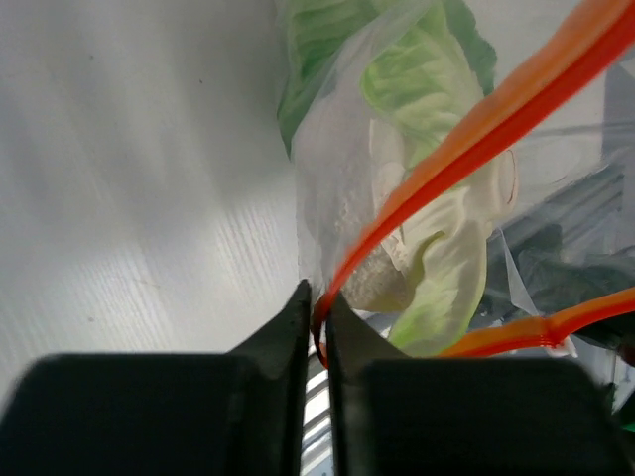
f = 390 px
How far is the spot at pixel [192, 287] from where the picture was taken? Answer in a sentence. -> The camera is 251 millimetres from the spot at pixel [192, 287].
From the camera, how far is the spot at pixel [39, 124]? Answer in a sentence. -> The spot at pixel [39, 124] sits about 189 millimetres away.
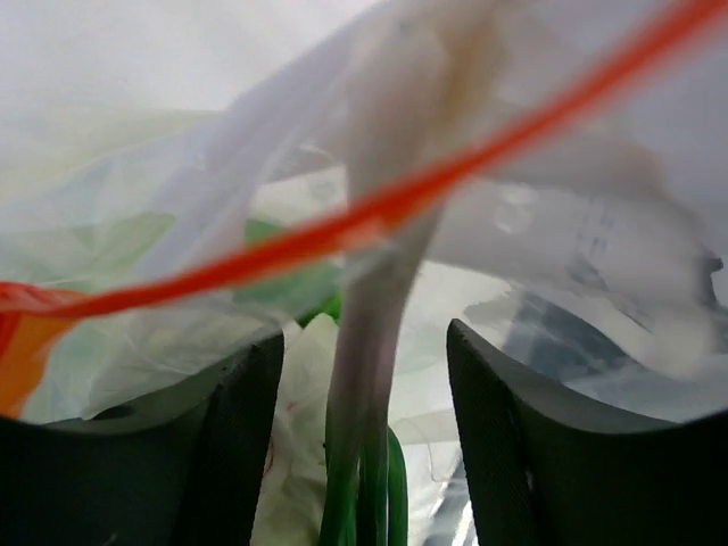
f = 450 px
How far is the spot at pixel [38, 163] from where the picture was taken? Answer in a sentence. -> The camera is 225 millimetres from the spot at pixel [38, 163].
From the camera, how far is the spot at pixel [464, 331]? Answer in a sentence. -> The spot at pixel [464, 331] sits about 132 millimetres away.
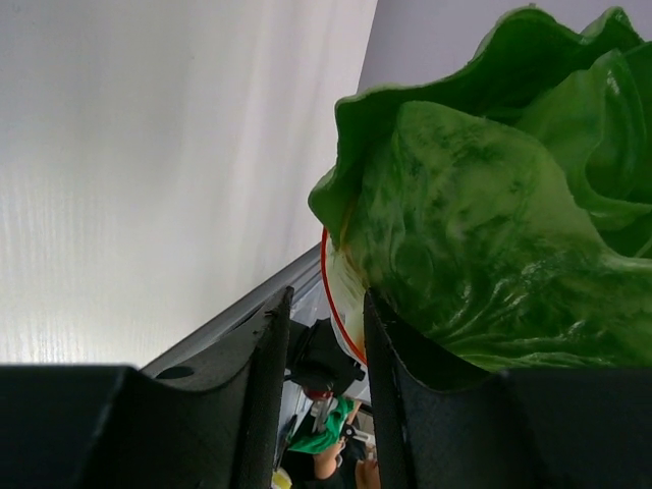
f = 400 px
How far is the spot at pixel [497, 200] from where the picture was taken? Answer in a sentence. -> The camera is 103 millimetres from the spot at pixel [497, 200].
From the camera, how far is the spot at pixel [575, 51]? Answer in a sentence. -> The spot at pixel [575, 51] sits about 115 millimetres away.
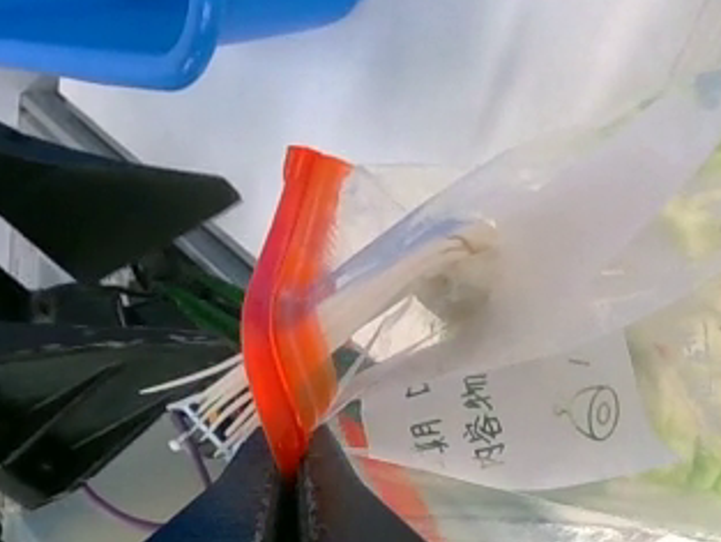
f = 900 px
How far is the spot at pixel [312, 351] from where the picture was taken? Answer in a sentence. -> The camera is 144 millimetres from the spot at pixel [312, 351].
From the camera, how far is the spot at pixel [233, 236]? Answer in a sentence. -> The spot at pixel [233, 236] sits about 606 millimetres away.
